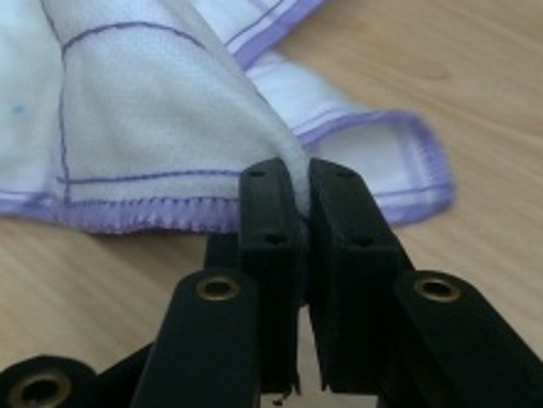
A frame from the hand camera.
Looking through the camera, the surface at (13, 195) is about 167 millimeters away.
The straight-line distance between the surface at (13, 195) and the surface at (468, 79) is 186 millimeters.
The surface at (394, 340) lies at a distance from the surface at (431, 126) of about 154 millimeters.
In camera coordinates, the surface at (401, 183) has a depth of 192 millimeters.
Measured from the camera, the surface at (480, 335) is 65 millimeters away.
